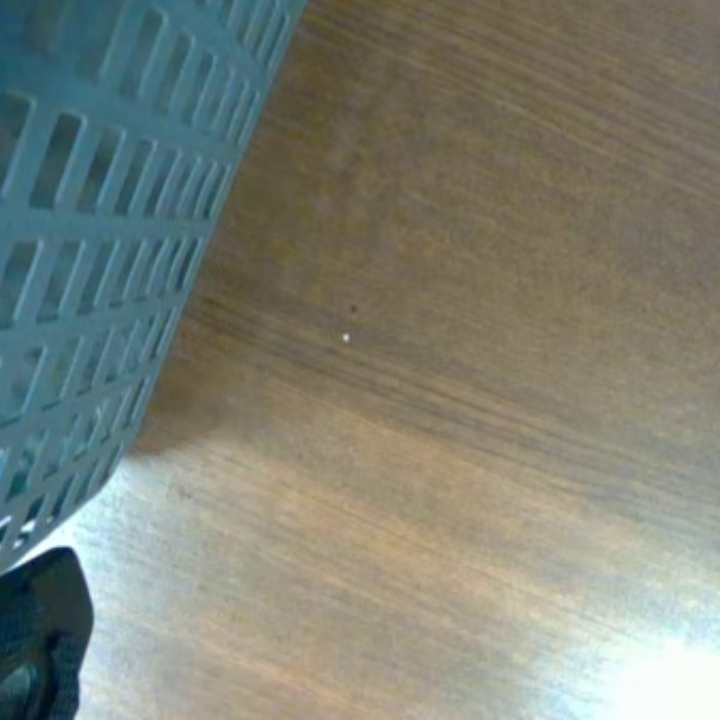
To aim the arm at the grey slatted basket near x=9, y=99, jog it 3.7 inches to the left and 2.1 inches up.
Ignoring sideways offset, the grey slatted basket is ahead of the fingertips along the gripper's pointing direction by 3.6 inches.
